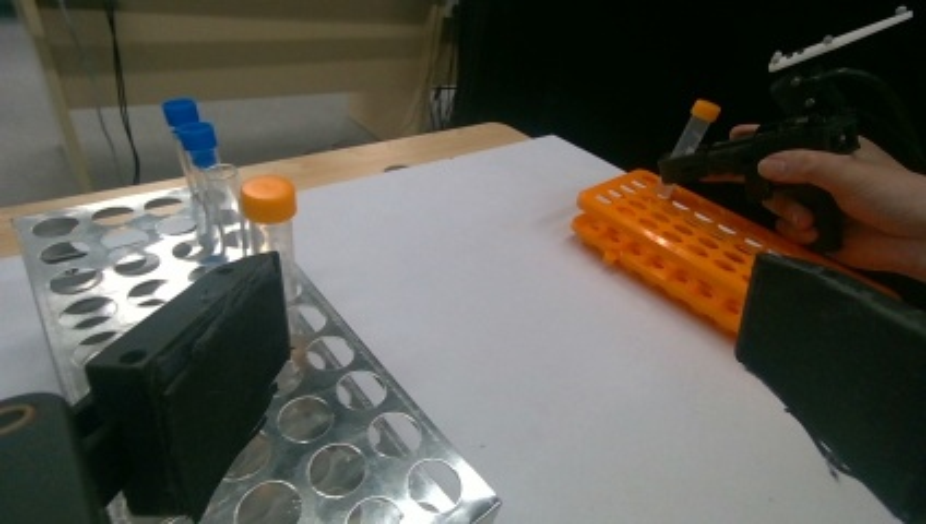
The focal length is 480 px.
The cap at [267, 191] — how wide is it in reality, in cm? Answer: approx. 1.9 cm
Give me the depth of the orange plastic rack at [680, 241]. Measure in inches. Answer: approx. 15.3 in
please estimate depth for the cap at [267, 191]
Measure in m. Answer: approx. 0.185 m
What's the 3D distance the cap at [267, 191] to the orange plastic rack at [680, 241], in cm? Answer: approx. 32.7 cm
